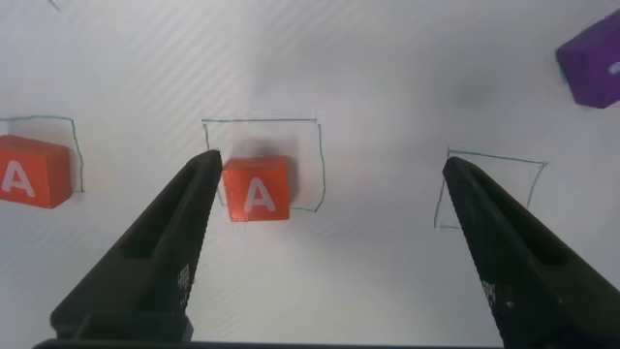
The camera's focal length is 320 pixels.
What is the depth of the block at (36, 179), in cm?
15.8
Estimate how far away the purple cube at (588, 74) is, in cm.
13.5
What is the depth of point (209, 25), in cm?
13.7
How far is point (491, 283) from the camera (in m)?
0.096
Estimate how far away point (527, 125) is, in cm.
15.3
